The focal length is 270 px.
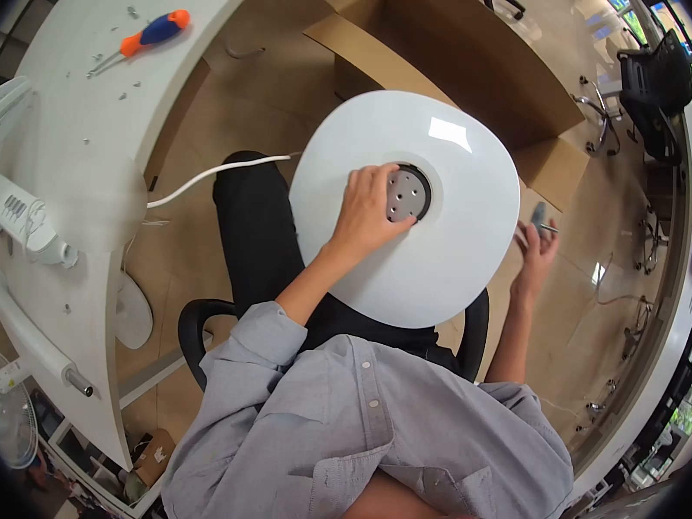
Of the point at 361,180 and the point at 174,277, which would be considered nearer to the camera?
the point at 361,180

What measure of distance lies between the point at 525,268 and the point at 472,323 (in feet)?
0.508

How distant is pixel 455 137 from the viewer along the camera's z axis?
364mm

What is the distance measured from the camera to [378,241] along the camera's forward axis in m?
0.362

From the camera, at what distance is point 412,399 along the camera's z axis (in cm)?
29.5

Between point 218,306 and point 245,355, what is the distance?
0.657 ft

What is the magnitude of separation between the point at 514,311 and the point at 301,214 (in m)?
0.415

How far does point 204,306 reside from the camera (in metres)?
0.469

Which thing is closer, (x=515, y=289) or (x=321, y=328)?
(x=515, y=289)

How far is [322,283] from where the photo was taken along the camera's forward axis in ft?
1.179

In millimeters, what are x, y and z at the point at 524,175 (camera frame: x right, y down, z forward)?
(418, -188, 495)

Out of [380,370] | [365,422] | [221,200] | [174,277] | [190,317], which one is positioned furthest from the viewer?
[174,277]

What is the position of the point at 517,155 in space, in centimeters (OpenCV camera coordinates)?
(43.0, -25.3, 52.6)

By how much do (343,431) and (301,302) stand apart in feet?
0.613

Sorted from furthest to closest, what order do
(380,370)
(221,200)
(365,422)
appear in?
1. (221,200)
2. (380,370)
3. (365,422)

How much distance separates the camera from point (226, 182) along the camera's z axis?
401mm

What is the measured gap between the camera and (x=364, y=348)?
38.6 cm

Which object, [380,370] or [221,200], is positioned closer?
[380,370]

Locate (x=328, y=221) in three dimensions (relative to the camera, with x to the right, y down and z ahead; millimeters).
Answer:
(-30, -66, 457)

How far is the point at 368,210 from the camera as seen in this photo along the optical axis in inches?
13.89

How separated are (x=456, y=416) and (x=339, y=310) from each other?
297mm

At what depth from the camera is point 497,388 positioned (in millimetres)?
353

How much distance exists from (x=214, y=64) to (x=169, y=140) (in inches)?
14.66
